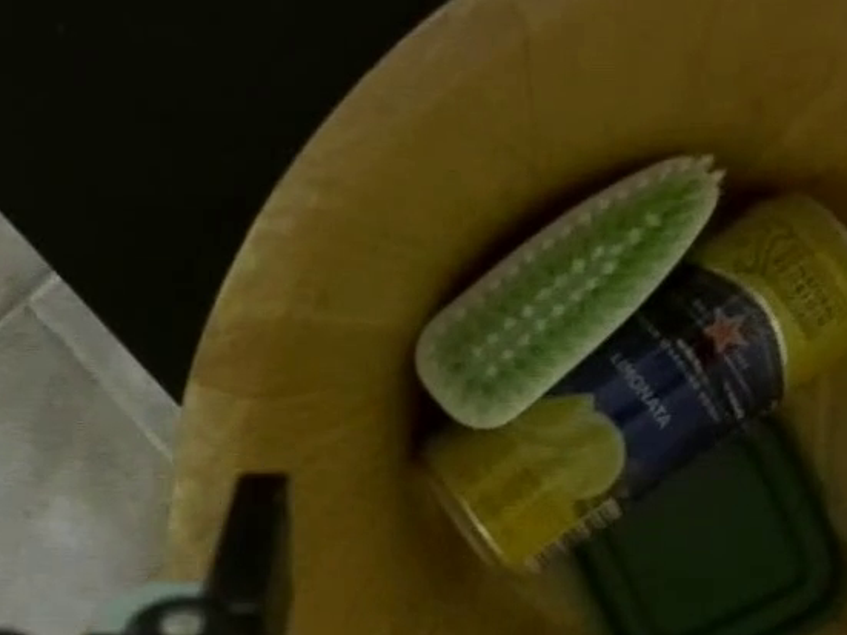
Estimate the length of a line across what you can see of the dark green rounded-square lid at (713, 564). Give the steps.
Real size ≈ 8.9 cm
Endpoints: (602, 630), (821, 501)
Size in pixels = √((821 − 602)² + (630 − 501)²) = 254 px
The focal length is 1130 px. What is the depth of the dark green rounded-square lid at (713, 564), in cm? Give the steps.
Distance = focal length × real size / size in pixels = 1130 × 8.9 / 254 = 39.6 cm
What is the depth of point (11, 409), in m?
1.224
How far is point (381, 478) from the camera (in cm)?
34.7
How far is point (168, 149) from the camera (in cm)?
39.2
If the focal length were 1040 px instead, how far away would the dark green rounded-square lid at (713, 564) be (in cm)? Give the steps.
Distance = focal length × real size / size in pixels = 1040 × 8.9 / 254 = 36.4 cm
